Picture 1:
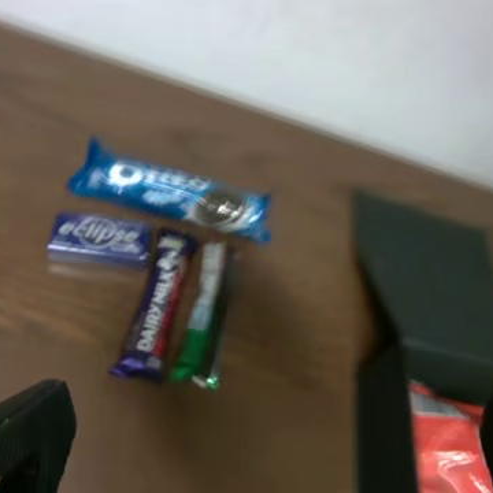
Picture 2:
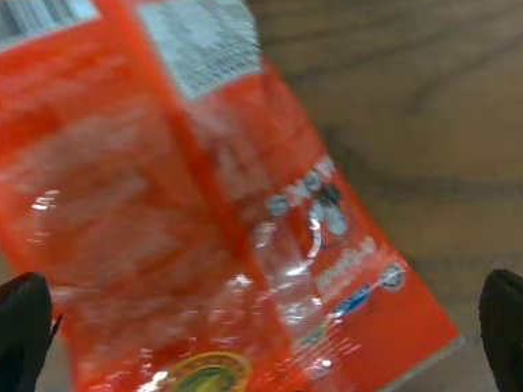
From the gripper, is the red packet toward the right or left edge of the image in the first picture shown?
right
